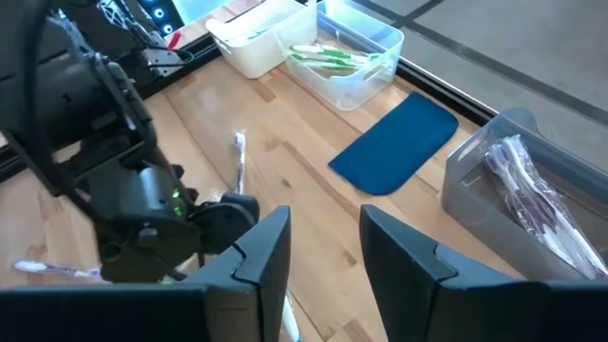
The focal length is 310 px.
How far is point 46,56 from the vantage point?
0.638ft

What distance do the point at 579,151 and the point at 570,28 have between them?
86.4 centimetres

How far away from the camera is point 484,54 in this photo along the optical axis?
5.580 feet

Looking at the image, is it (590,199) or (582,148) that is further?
(582,148)

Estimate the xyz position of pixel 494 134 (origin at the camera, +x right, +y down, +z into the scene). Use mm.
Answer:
(240, -42, 384)

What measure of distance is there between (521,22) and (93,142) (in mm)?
2283

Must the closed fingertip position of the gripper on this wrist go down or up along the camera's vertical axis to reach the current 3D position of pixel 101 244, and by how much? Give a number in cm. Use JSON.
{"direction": "down", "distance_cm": 3.0}

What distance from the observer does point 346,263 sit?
381 mm

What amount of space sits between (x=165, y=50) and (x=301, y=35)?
28.9 cm

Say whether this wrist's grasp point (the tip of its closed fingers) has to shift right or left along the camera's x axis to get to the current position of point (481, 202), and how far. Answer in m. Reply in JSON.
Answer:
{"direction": "right", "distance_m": 0.176}

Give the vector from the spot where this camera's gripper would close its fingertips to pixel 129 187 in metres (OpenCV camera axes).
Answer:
(-0.126, -0.005, 0.098)

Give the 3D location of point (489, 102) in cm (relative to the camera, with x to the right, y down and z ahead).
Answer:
(92.5, -32.6, 151.5)

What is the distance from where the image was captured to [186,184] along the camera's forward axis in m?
0.492

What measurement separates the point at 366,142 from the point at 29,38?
0.391 metres

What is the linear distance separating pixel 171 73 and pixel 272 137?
290 mm

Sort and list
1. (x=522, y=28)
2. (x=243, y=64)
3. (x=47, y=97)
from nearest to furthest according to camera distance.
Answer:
1. (x=47, y=97)
2. (x=243, y=64)
3. (x=522, y=28)

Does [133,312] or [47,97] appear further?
[47,97]

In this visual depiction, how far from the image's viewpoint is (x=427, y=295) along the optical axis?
0.064 metres

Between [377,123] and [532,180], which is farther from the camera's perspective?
[377,123]

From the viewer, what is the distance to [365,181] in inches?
17.18

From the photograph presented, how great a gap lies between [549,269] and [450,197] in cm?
11.3

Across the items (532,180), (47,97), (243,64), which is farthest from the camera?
(243,64)

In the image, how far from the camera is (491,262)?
1.155ft

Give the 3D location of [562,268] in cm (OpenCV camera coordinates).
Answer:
(24.1, 9.3, 28.3)

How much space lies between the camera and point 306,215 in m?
0.426

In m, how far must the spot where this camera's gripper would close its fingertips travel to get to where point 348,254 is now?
0.296

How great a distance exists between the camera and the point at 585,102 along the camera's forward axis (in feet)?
4.664
